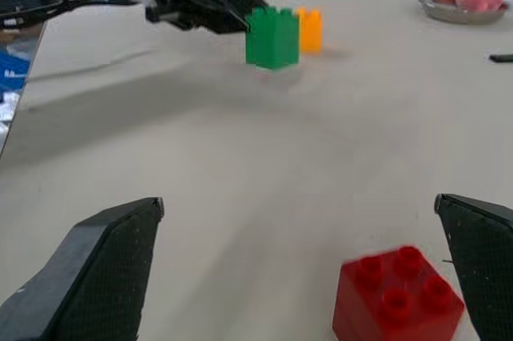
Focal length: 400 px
Do you know how wide the green cube is? (in centimetres) Leave out the unit.
=> 5.0
How far away does the green cube sit from the point where this was shot? (in centimetres) Leave out the unit.
=> 35.9
